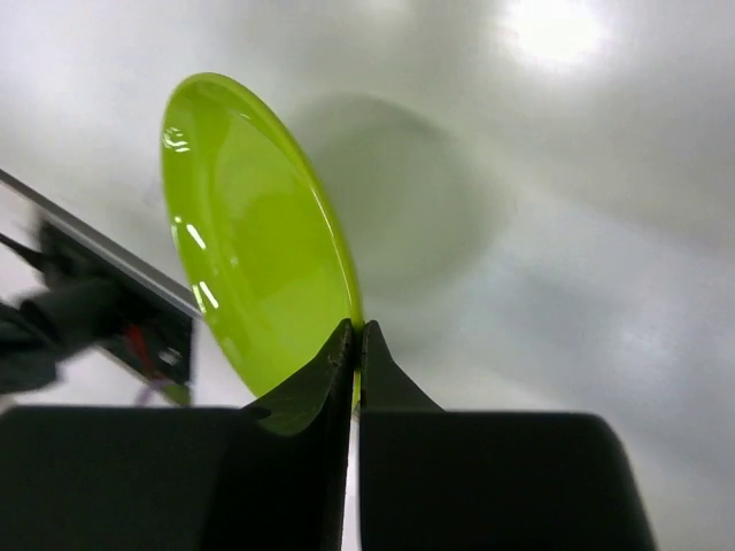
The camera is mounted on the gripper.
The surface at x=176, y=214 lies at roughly 223 millimeters from the camera.
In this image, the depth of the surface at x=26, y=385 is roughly 313 millimeters.
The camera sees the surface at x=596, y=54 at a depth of 180 millimeters.
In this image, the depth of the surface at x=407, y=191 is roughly 238 millimeters.
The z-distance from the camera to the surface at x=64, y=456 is 32 millimeters.
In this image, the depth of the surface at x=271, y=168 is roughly 180 millimeters.
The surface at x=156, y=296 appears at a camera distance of 363 millimeters.
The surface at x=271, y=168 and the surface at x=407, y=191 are 82 millimeters apart.
